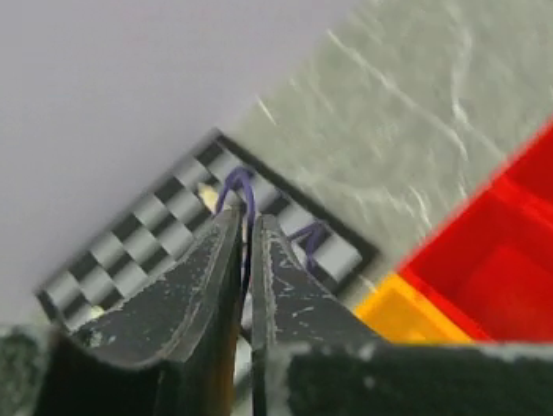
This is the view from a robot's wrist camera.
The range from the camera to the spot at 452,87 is 74.4 centimeters.
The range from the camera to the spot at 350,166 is 73.5 centimeters.
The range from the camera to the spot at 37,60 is 66.2 centimeters.
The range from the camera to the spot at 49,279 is 79.1 centimeters.
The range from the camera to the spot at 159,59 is 75.3 centimeters.
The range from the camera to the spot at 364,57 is 83.7 centimeters.
